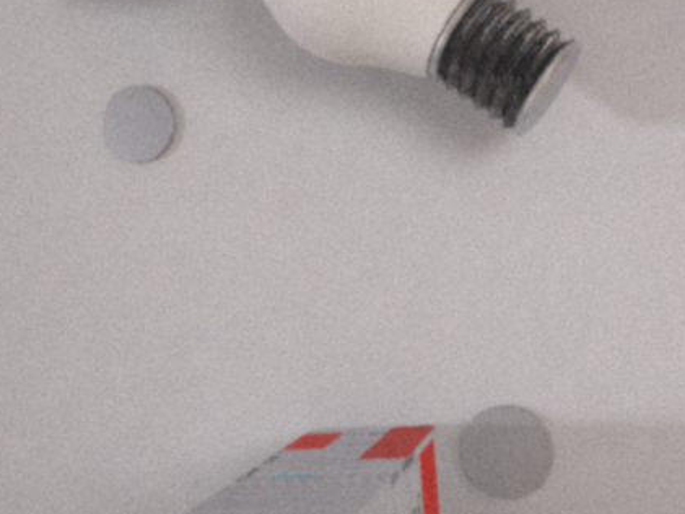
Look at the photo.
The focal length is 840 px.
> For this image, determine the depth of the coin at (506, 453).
21.6 centimetres
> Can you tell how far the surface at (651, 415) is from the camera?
20.6 centimetres
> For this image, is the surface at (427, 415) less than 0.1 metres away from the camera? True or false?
false
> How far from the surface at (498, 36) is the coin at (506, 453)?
10.6 centimetres
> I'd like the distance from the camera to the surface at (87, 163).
25.4 centimetres
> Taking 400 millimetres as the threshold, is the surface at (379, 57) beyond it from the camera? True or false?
false
